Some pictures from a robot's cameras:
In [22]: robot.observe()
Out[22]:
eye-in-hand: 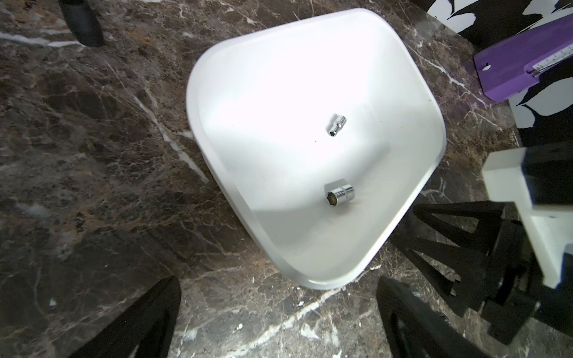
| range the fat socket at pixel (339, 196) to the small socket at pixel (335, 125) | 83 mm |
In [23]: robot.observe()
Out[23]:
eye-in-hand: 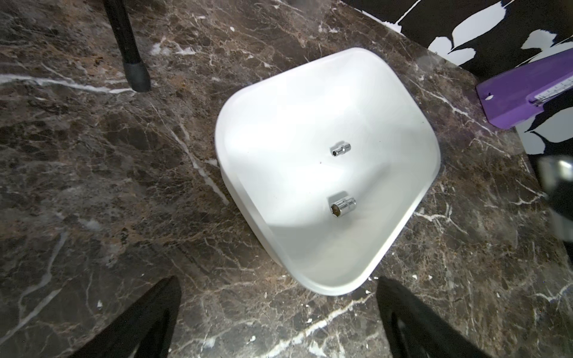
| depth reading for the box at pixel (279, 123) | 236 mm |
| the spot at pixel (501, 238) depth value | 355 mm |
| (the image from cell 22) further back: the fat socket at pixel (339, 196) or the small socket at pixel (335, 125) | The small socket |
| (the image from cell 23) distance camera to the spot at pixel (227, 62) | 240 mm |
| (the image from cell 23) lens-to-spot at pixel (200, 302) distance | 161 mm |
